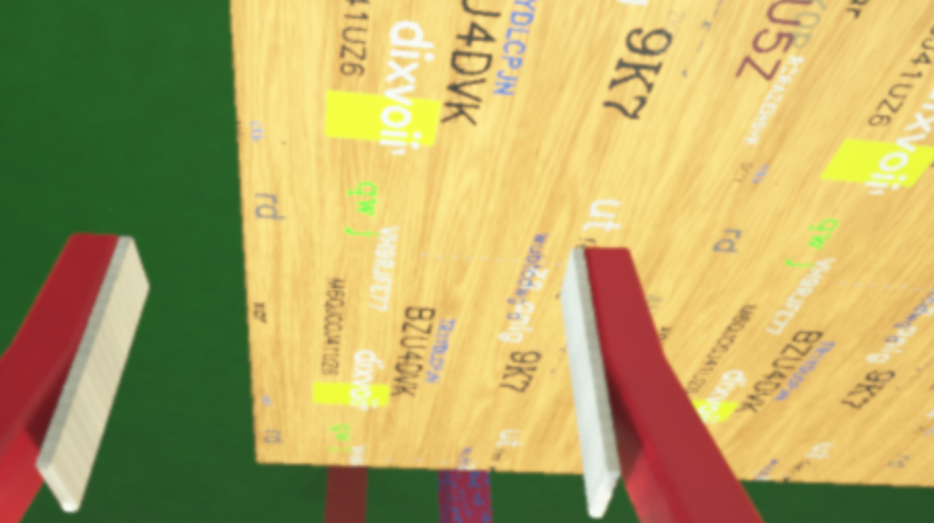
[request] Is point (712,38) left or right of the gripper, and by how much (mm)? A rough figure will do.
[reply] Right 141 mm
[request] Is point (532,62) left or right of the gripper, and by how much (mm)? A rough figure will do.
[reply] Right 58 mm
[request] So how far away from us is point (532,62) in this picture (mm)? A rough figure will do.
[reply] 385 mm
